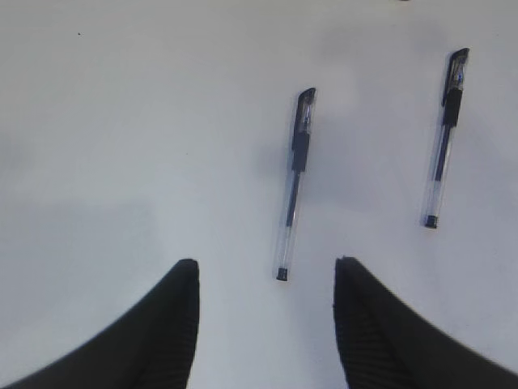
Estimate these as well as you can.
Prompt: How far must the end effector travel sideways and vertically to aim directly at the pen seen at x=454, y=87? (in inches)
Response: Right: 6.0 in; up: 1.1 in.

Prompt: Tell me the along-axis distance from the gripper's tips to the pen seen at x=454, y=87. (in inches)
Response: About 8.9 in.

